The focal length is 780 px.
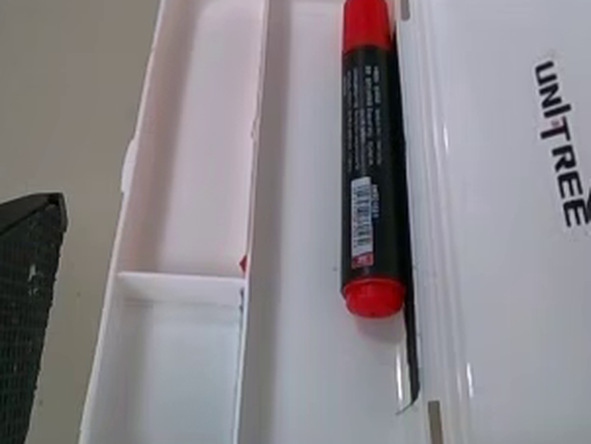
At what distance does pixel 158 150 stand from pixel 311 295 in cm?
6.8

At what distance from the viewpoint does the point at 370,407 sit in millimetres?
212

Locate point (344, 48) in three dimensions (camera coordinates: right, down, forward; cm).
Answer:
(1.7, -6.0, 26.4)

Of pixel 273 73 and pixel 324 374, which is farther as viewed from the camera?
pixel 273 73

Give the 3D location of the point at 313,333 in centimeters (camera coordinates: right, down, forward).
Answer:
(0.5, 3.1, 22.3)

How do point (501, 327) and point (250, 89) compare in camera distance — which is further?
point (250, 89)

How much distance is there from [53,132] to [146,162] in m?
0.042

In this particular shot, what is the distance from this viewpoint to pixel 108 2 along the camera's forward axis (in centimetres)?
29.2

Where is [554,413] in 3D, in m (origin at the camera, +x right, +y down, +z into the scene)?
(0.058, 0.043, 0.180)

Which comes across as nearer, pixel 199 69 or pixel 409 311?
pixel 409 311

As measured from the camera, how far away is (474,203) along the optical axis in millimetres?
221

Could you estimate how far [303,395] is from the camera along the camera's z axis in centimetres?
21.3

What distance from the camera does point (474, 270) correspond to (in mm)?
213

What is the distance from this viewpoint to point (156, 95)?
9.96 inches

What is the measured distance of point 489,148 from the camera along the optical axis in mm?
222

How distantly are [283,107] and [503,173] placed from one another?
0.082 meters

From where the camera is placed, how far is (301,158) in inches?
9.96

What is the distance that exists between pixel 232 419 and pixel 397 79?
121 millimetres

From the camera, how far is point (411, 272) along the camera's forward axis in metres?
0.222

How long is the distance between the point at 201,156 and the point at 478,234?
9.1 centimetres

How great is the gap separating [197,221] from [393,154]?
63 millimetres
